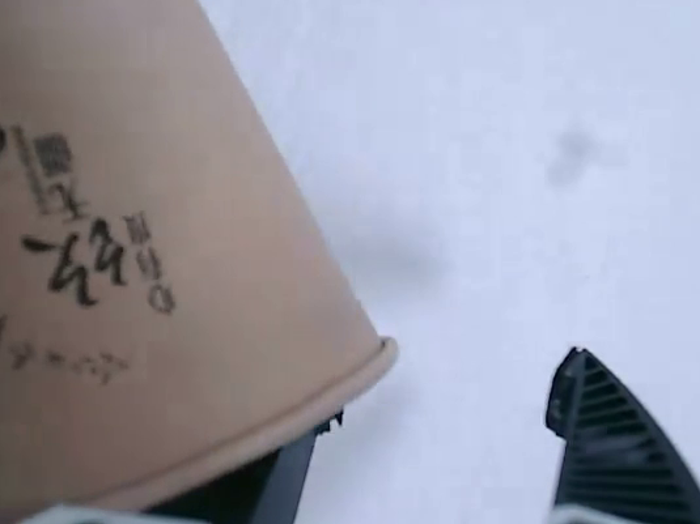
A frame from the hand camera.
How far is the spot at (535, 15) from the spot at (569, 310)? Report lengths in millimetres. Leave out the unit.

87

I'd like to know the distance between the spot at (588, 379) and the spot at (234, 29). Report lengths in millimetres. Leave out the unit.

122

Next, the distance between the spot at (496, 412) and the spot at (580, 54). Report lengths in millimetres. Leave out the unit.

109

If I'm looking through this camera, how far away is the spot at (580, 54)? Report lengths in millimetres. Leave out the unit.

174

